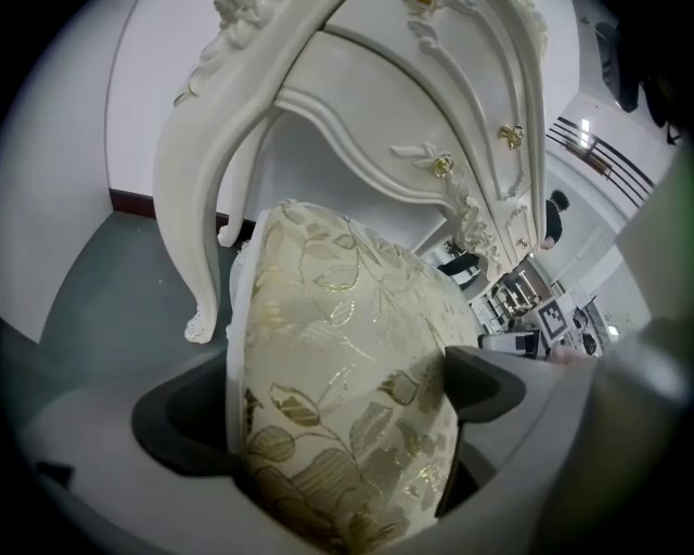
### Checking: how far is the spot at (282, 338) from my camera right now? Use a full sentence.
Seen from the camera, the spot at (282, 338) lies at a depth of 0.079 meters.

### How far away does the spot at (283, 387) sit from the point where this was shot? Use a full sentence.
From where the picture was taken, the spot at (283, 387) is about 0.068 meters away.

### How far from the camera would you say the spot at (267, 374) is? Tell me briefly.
The spot at (267, 374) sits 0.068 meters from the camera.

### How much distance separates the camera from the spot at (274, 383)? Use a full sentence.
The picture puts the spot at (274, 383) at a depth of 0.067 meters.

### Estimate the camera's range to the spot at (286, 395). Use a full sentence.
The estimated depth of the spot at (286, 395) from the camera is 0.067 meters.

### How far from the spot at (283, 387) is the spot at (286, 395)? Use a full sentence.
The estimated distance from the spot at (283, 387) to the spot at (286, 395) is 0.004 meters.

